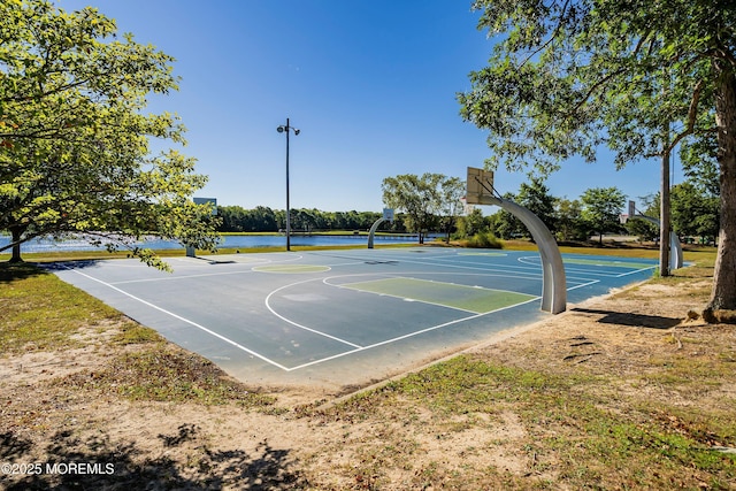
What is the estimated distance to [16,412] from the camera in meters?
5.25

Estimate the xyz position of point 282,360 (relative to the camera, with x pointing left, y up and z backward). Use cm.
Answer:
(177, -237, -780)

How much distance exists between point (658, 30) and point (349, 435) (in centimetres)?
719

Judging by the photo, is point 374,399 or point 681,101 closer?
point 374,399

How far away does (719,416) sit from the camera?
4605 millimetres

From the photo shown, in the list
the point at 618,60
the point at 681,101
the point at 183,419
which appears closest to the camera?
the point at 183,419

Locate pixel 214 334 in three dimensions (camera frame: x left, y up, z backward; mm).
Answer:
(3925, -2264, -9672)

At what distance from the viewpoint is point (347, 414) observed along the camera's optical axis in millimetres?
5223

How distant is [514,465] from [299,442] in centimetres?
241

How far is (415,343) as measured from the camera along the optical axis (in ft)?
29.6

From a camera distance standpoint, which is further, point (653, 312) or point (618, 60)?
point (653, 312)

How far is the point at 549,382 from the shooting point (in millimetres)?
6062

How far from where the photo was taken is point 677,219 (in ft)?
181

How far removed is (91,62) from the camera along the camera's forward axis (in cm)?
440

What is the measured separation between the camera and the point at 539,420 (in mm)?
4691

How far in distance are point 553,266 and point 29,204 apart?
12469 millimetres

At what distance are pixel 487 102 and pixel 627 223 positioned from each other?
2738 inches

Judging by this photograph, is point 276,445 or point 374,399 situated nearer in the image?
point 276,445

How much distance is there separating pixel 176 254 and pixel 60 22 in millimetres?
33027

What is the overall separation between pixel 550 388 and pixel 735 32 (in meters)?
6.04

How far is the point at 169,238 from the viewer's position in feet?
17.3

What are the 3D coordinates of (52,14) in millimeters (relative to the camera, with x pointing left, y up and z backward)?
(3252, 2381, -3896)

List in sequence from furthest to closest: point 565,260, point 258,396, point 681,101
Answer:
point 565,260, point 681,101, point 258,396
